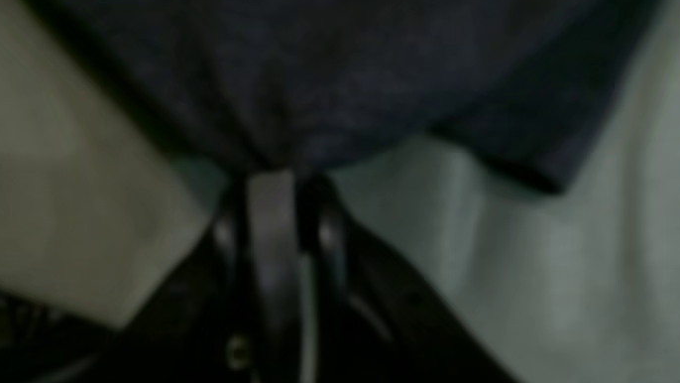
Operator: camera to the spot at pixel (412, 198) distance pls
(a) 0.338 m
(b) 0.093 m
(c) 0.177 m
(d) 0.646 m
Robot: (c)
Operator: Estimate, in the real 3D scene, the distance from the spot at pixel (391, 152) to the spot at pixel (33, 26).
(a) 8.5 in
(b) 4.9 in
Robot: (b)
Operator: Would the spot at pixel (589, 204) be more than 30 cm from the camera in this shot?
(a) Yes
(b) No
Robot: (b)
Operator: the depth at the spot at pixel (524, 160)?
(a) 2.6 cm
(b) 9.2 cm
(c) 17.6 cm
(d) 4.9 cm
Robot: (c)
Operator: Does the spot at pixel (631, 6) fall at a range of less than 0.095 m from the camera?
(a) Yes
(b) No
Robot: (b)
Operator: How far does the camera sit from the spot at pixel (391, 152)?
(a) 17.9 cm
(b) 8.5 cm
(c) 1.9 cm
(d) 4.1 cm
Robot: (a)
